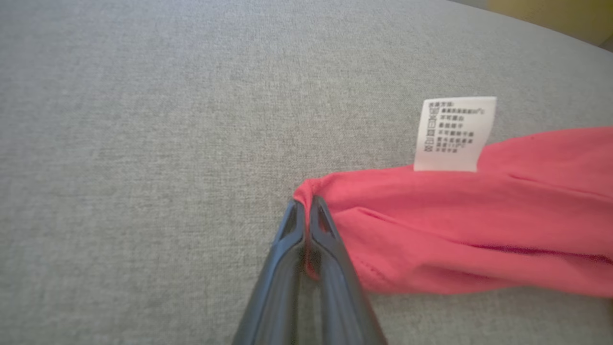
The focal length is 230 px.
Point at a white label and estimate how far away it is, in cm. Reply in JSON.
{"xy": [456, 121], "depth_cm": 9.4}
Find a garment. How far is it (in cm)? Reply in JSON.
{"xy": [505, 225], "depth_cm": 10.3}
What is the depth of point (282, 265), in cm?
6.9
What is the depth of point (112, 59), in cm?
12.3
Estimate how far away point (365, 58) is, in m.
0.157
